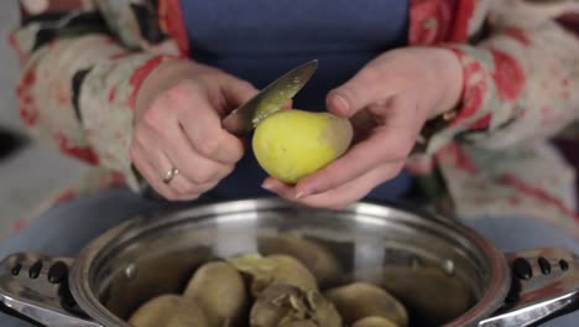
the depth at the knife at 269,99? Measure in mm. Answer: 864 mm
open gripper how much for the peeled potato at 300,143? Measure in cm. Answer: 4.7 cm
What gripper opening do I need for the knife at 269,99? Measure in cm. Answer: 1.8 cm
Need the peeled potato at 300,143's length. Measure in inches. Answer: 2.7 in
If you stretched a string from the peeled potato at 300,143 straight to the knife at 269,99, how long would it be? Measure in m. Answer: 0.038 m
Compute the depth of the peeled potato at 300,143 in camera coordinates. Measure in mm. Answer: 855 mm
